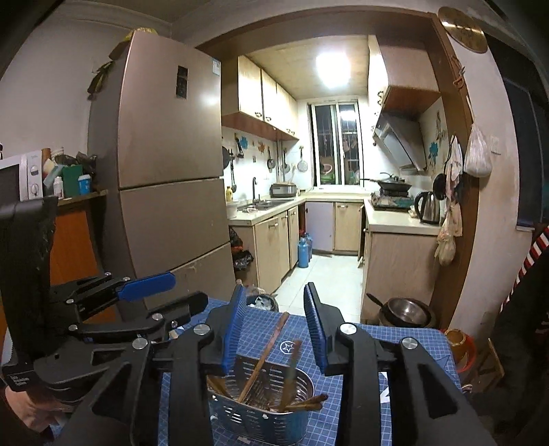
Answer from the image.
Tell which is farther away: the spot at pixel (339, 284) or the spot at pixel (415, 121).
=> The spot at pixel (339, 284).
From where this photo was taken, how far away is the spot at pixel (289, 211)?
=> 7.2 ft.
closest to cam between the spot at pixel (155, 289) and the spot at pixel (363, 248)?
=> The spot at pixel (155, 289).
